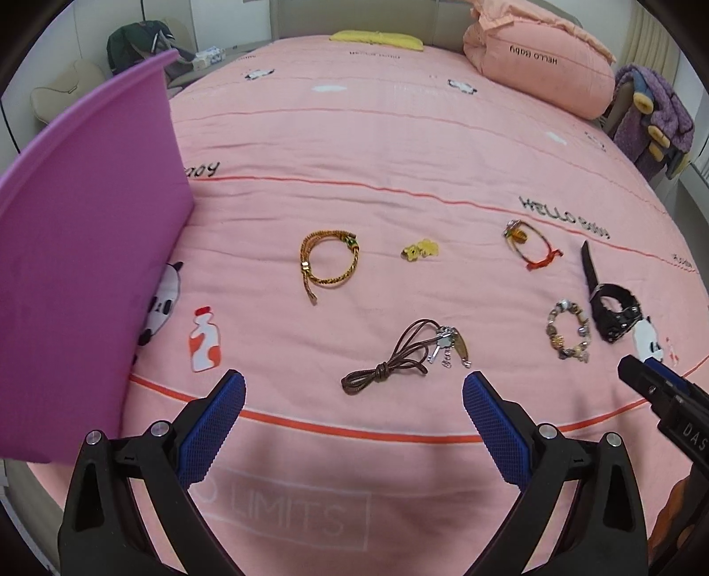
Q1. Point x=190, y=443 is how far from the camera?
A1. around 61mm

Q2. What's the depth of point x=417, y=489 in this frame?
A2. around 138mm

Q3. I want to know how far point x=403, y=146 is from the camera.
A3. around 336mm

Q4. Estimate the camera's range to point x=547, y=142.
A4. around 434mm

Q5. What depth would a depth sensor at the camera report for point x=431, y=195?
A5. around 281mm

